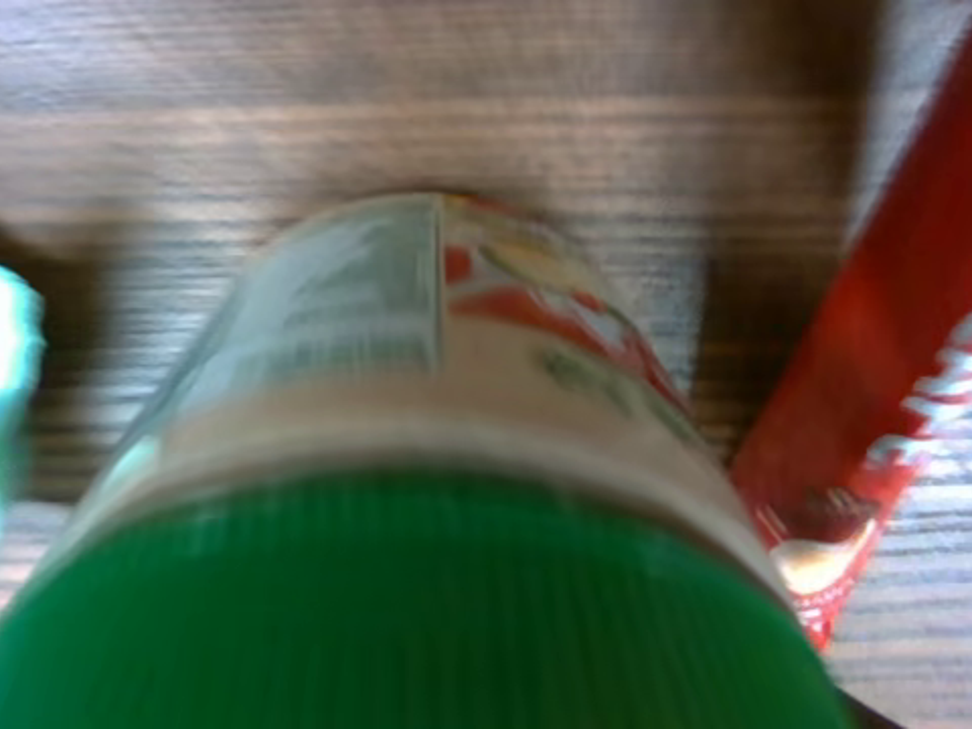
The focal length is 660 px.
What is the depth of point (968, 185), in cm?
6.1
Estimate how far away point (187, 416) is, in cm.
6.3
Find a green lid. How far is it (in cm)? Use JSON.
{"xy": [393, 598], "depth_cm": 4.4}
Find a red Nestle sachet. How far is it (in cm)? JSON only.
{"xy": [946, 286], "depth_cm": 6.5}
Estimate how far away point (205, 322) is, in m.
0.094
